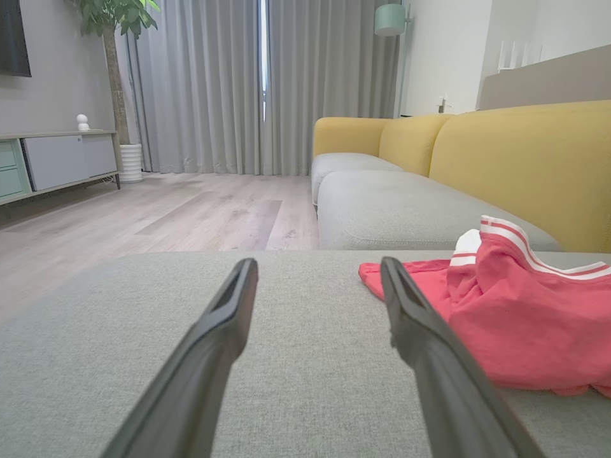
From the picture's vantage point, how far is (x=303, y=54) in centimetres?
346.3

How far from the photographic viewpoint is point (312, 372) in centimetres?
24.9

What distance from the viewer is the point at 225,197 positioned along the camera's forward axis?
255.5 centimetres

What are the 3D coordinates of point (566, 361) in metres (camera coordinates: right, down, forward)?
(0.185, 0.094, 0.204)

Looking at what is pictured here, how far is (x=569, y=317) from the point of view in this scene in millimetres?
210

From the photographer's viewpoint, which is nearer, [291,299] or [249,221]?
[291,299]

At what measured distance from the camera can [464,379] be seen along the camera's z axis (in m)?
0.059

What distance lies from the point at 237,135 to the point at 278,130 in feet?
1.581

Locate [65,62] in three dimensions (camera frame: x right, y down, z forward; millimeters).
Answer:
(-1962, -1367, 2567)

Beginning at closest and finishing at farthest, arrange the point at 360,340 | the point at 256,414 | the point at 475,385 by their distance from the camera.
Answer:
1. the point at 475,385
2. the point at 256,414
3. the point at 360,340

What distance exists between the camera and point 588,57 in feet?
3.442

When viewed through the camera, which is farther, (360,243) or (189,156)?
(189,156)

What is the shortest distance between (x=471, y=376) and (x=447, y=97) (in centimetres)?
254.6

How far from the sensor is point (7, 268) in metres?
1.268

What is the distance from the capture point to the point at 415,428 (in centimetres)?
20.2

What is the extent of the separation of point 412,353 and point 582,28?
201.5cm

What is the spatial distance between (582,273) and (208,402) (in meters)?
0.335
